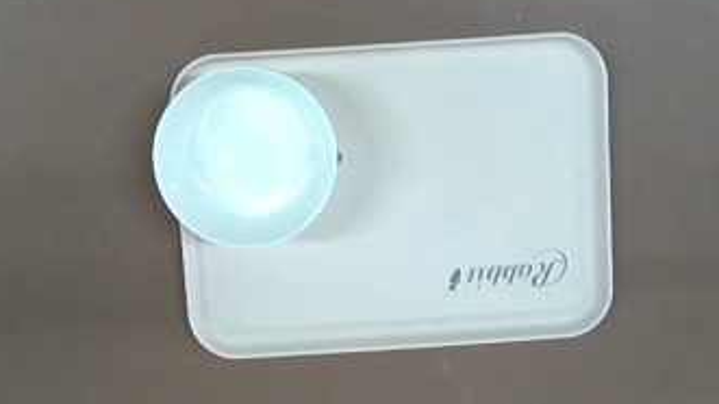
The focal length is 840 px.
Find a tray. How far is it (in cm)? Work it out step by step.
Position in the image: (461, 233)
Opposite edges: (387, 46), (406, 345)
Size in pixels = sqrt((406 - 387)^2 + (345 - 46)^2) = 300 px
Actual size ≈ 21.7 cm
Distance from the camera = focal length * actual size / size in pixels = 840 * 21.7 / 300 = 60.8 cm
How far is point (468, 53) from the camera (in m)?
0.591
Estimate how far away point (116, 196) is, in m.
0.602
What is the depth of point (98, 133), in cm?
59.8
